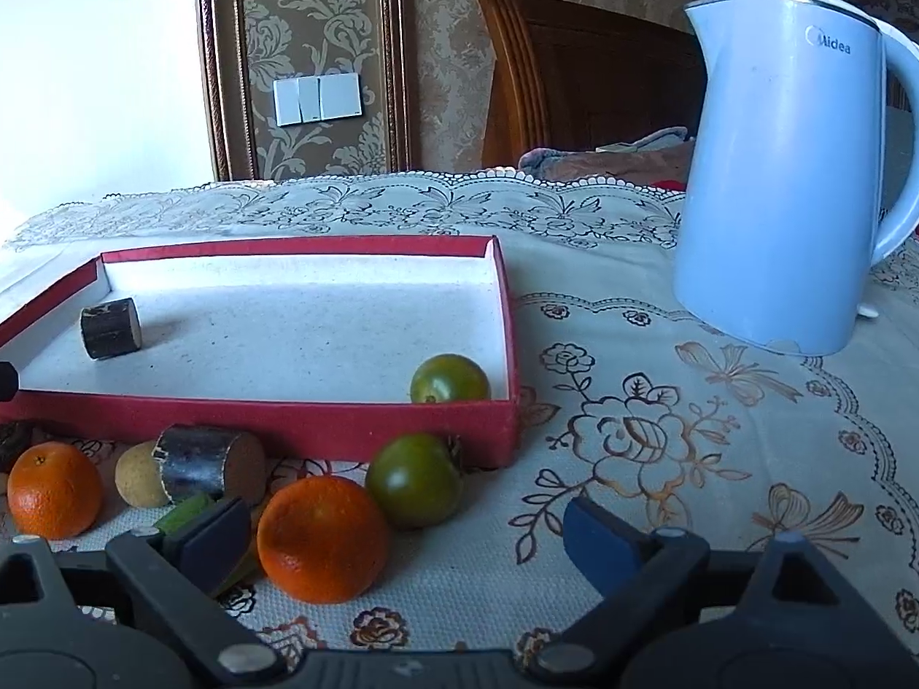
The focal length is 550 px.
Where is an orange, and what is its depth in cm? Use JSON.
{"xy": [325, 539], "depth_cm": 15.8}
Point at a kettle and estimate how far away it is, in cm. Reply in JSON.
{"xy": [788, 200], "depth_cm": 25.3}
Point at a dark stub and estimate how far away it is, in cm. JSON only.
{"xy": [111, 329], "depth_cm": 29.6}
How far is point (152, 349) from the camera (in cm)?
31.7
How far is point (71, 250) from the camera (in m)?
0.52
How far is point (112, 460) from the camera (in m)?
0.23
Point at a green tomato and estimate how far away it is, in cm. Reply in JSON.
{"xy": [449, 379], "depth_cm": 22.4}
